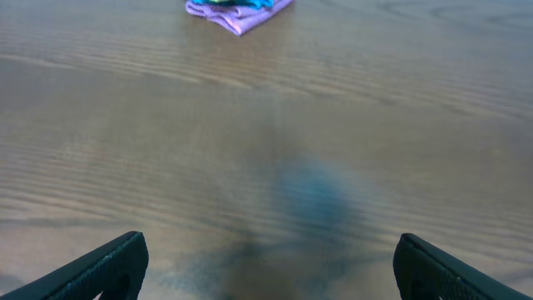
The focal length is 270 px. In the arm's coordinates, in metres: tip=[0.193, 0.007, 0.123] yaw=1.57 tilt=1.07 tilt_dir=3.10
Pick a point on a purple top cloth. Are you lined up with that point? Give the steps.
Purple top cloth: at (237, 17)
Going straight down, the gripper lands at: (253, 296)
Gap right in the picture ≈ -0.038 m
Gap up in the picture ≈ 0.351 m
Picture right, in the arm's axes = (cos(yaw), sin(yaw)) = (cos(1.57), sin(1.57)) = (0.001, 1.000)
Picture up, in the arm's axes = (-sin(yaw), cos(yaw)) = (-1.000, 0.001)
Move = gap right × picture right + gap up × picture up = -0.038 × (0.001, 1.000) + 0.351 × (-1.000, 0.001) = (-0.351, -0.038) m
Goal = tip + move = (0.193, 0.007) + (-0.351, -0.038) = (-0.158, -0.031) m
Length of the move = √((-0.351)² + (-0.038)²) = 0.353 m
Lined up (within 0.02 m)? 0.353 ≥ 0.02, so no
